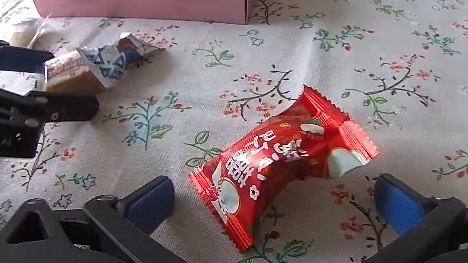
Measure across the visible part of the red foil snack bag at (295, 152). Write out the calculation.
Real size: about 7.6 cm
Opposite edges: (213, 212), (348, 115)
Size in the image = sqrt((348 - 213)^2 + (212 - 115)^2) = 166 px
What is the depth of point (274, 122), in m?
0.148
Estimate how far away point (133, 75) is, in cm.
22.0
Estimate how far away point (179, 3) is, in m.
0.262
